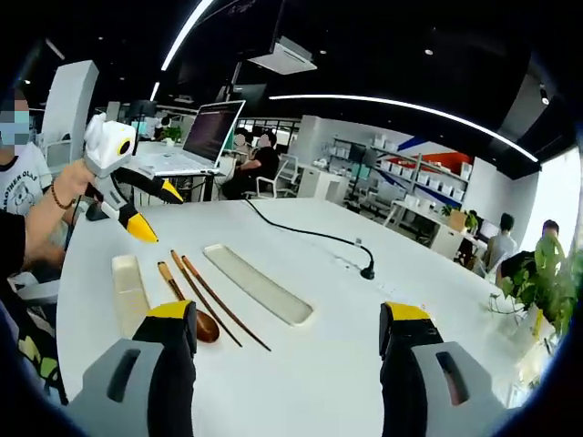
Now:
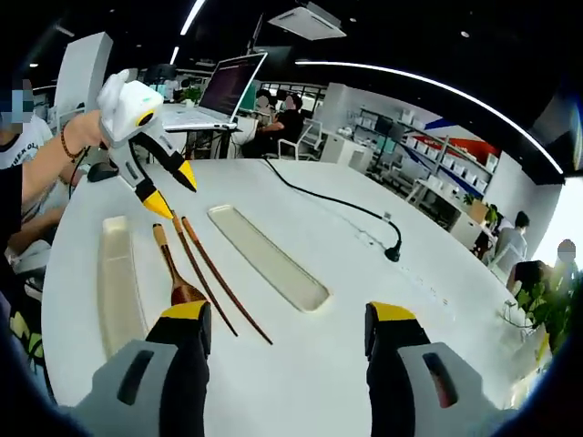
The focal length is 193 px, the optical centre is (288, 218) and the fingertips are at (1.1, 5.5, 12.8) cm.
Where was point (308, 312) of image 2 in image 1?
[296, 325]
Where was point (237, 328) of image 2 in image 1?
[240, 340]
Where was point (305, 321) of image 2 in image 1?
[294, 333]
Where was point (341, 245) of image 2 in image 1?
[319, 270]
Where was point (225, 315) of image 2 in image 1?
[229, 330]
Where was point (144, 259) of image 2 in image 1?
[155, 291]
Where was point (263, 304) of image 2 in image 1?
[259, 321]
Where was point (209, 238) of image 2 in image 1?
[207, 272]
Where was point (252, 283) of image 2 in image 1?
[248, 306]
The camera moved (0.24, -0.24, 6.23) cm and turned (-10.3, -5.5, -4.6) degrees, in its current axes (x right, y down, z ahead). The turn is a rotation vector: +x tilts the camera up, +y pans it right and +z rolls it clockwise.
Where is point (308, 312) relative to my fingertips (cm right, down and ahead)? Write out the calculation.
Match in image 1: (296, 325)
Lens distortion: too large to triangulate
Estimated depth: about 21.2 cm
Right of the camera: about 2.4 cm
Down from the camera: about 11.3 cm
From the fingertips = (right, down, depth) - fingertips = (2.4, 11.3, 21.2) - (1.1, 5.5, 12.8) = (1.3, 5.8, 8.4) cm
Is that point where the fingertips would close? no
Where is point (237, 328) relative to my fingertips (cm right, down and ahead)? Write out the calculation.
Match in image 1: (240, 340)
Lens distortion: too large to triangulate
Estimated depth: about 17.1 cm
Right of the camera: about -5.3 cm
Down from the camera: about 11.3 cm
From the fingertips = (right, down, depth) - fingertips = (-5.3, 11.3, 17.1) - (1.1, 5.5, 12.8) = (-6.4, 5.8, 4.3) cm
Is that point where the fingertips would close? no
